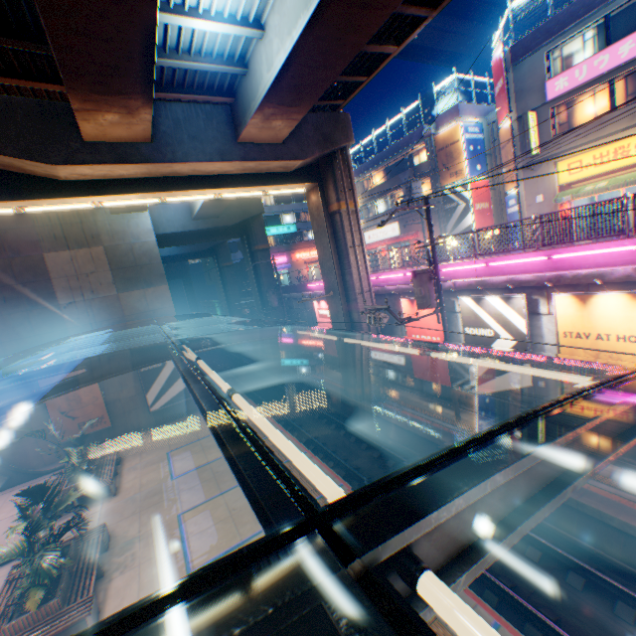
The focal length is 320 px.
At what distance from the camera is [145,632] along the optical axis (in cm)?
86

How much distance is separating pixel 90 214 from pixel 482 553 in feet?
79.7

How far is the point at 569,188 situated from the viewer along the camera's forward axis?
62.1 ft

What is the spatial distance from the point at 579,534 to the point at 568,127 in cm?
2091

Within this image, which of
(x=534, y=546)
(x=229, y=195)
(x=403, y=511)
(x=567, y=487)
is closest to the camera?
(x=403, y=511)

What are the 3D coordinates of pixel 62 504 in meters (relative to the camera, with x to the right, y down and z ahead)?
(-8.02, 5.84, 9.97)

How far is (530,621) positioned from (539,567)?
167 cm

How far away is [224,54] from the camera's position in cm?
1047

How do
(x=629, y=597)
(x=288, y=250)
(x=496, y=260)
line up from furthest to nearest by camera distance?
(x=288, y=250) > (x=496, y=260) > (x=629, y=597)

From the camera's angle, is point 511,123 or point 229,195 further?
point 511,123

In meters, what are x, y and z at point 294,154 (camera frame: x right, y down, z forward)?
(-1.07, -7.51, 14.62)

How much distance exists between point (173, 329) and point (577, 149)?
2358 centimetres

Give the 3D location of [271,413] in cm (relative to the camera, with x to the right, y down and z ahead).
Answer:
(-323, 671, 2223)

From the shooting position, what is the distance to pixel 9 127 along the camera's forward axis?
392 inches

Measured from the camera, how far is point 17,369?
27.7 feet

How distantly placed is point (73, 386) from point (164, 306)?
16140 millimetres

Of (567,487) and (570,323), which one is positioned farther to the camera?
(570,323)

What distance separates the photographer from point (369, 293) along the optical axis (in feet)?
58.3

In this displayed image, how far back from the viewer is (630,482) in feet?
31.1

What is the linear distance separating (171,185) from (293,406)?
1594cm

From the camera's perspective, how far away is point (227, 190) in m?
14.8

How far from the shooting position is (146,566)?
998 centimetres

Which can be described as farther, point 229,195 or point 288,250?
point 288,250
